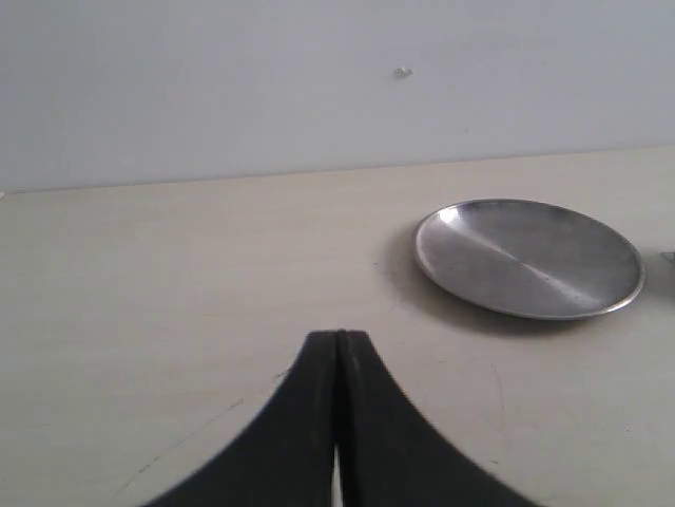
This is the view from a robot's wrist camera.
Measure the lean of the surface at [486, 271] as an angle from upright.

89 deg

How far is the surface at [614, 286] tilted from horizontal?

19 deg

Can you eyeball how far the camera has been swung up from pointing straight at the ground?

57 deg

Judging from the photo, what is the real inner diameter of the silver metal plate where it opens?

19 centimetres

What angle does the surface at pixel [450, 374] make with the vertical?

90 deg

